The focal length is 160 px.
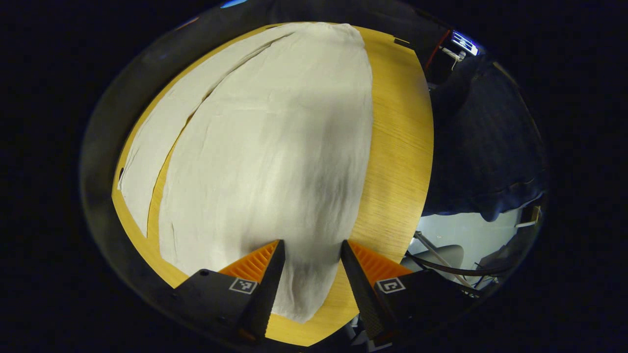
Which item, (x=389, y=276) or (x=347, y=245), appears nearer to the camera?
(x=389, y=276)

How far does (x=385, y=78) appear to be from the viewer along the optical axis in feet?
0.589

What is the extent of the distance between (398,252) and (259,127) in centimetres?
21.2

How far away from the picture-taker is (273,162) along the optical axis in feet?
0.490

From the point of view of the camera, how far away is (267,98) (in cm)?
16.6

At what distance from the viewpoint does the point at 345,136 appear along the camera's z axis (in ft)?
0.507

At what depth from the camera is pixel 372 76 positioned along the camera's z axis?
0.587 feet

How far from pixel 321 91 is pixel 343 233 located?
18.6 centimetres

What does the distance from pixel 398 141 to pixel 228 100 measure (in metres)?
0.227

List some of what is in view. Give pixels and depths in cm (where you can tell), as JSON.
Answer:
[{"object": "person", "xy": [485, 142]}, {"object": "wooden table", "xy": [397, 147], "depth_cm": 15.2}]

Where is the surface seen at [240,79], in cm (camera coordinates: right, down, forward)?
(-11.5, -18.0, 17.8)

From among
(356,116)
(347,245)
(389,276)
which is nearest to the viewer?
(389,276)

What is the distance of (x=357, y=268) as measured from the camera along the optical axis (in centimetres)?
9.1

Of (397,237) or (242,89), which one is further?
(242,89)

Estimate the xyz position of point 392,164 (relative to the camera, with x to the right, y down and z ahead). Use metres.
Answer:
(0.082, -0.017, 0.148)

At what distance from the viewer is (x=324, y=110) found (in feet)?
0.531

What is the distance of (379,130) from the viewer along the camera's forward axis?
0.157 meters

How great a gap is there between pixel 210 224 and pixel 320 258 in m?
0.122
